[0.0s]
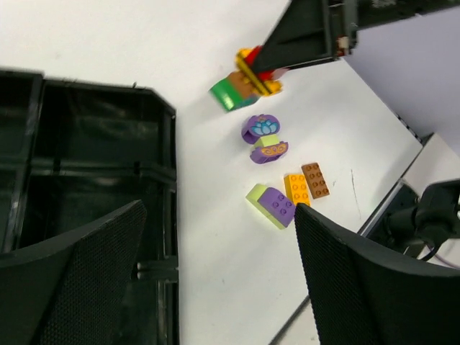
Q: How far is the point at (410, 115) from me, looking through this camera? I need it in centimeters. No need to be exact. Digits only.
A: 66
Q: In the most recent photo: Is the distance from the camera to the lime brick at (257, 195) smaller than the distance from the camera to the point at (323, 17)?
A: nope
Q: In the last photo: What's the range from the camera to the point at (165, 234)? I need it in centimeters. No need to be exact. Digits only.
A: 37
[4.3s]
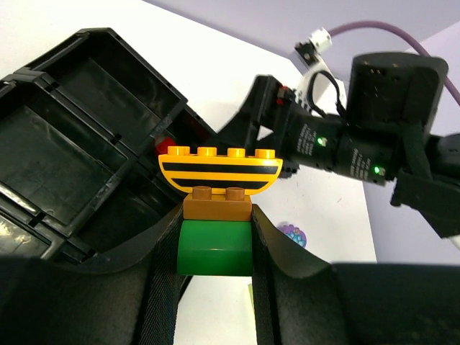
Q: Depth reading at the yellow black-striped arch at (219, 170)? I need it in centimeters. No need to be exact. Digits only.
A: 14
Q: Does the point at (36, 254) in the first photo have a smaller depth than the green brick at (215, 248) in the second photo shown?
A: yep
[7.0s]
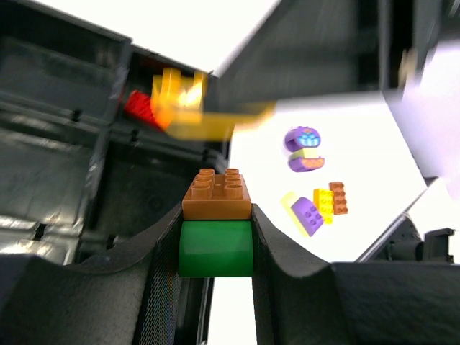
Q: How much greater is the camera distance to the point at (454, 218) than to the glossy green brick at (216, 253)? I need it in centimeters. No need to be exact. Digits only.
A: 59
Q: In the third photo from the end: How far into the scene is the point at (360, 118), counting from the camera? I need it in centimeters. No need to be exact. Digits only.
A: 61
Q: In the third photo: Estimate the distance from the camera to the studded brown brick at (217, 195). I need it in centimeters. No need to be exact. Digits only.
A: 14
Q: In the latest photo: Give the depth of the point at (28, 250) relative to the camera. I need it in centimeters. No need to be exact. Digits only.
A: 26
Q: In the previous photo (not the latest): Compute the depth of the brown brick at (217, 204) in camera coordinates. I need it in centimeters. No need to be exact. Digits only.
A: 13
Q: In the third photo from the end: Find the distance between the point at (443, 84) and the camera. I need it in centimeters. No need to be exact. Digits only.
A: 58
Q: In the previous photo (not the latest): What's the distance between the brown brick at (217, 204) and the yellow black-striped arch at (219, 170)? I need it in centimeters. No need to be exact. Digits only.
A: 2
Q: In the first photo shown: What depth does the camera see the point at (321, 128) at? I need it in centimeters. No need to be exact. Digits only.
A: 57
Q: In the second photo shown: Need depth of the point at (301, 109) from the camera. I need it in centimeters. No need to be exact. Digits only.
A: 30
